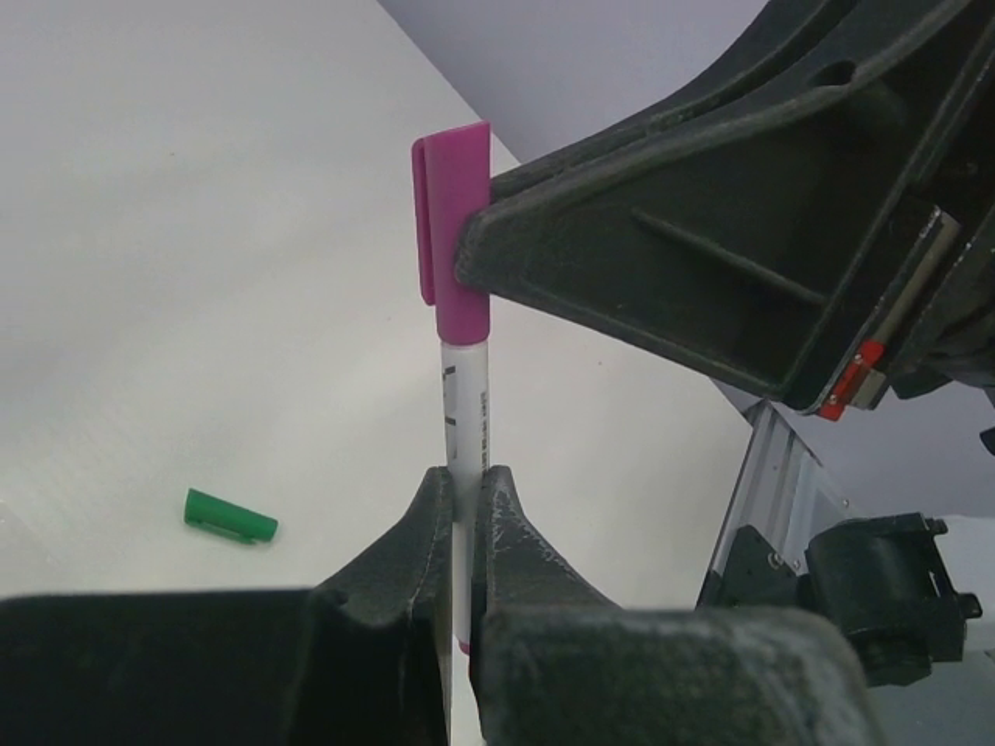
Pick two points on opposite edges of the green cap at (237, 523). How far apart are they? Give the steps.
Physical size ≈ 4.0 cm
Edges: (185, 504), (273, 537)
Size in pixels = √((273 - 185)² + (537 - 504)²) = 94 px
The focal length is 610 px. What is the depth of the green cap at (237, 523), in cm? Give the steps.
Distance from the camera = focal length × physical size / size in pixels = 610 × 4.0 / 94 = 26.0 cm
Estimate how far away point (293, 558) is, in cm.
28.7
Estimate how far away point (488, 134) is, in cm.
10.9
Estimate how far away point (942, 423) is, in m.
0.596
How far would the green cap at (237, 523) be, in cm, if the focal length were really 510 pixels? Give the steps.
Distance from the camera = focal length × physical size / size in pixels = 510 × 4.0 / 94 = 21.7 cm
